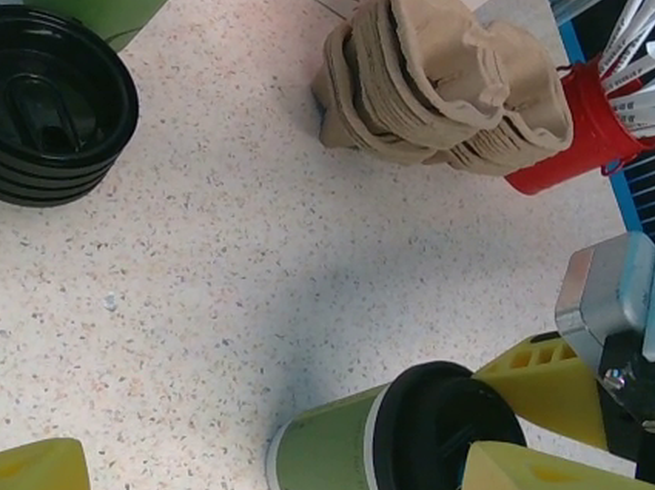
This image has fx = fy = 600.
1. Would the gripper have to move left or right to meet the takeout coffee at pixel (336, 475)?
right
2. distance from camera to the takeout coffee at pixel (336, 475), in centimeters?
28.0
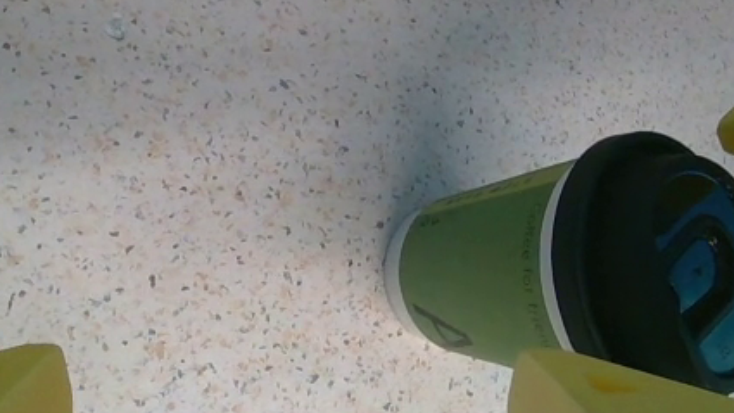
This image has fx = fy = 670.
3. Would the gripper have to move left or right to meet the olive-green cup at pixel (496, 277)?
right
4. distance from camera to the olive-green cup at pixel (496, 277), in centimeters?
21.9
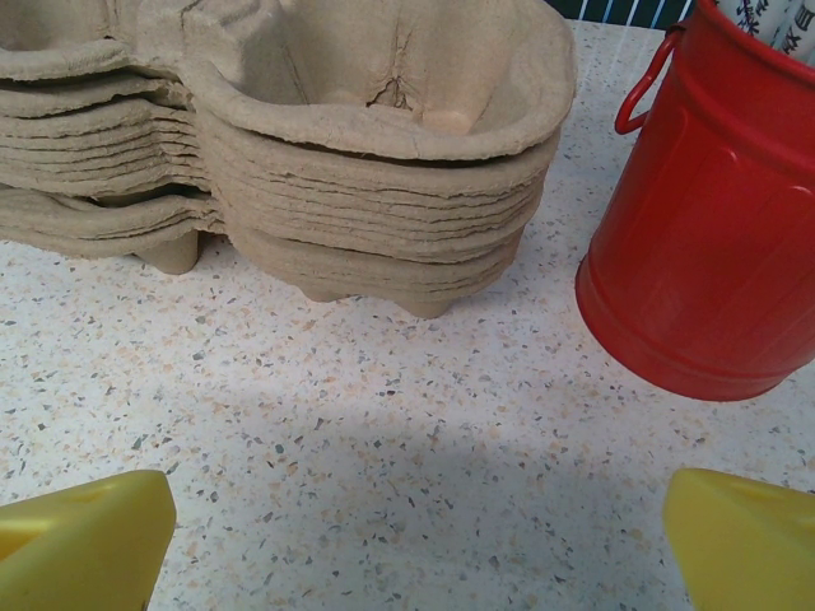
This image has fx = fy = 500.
5. Would the gripper have to move left or right to meet the red bucket at pixel (701, 243)?
right
6. distance from camera to the red bucket at pixel (701, 243), in centimeters?
14.4
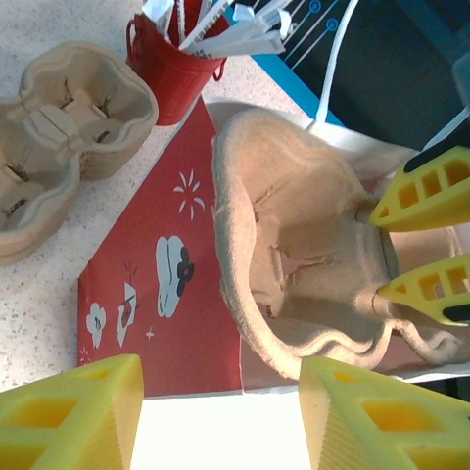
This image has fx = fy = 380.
7. Would the gripper have to move left or right to meet the red-and-white gift bag at pixel (166, 284)?
left
8. distance from camera to the red-and-white gift bag at pixel (166, 284), in centimeters?
16.8
